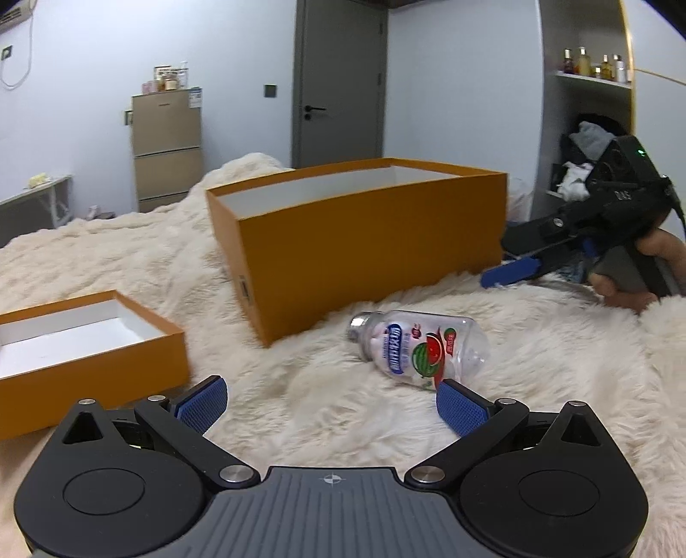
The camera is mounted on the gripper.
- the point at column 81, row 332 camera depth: 0.4 metres.
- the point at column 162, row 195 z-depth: 1.5 metres.
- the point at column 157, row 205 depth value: 1.5 metres.
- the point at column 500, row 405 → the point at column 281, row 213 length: 0.2 metres.
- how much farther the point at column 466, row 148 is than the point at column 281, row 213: 1.6 metres.
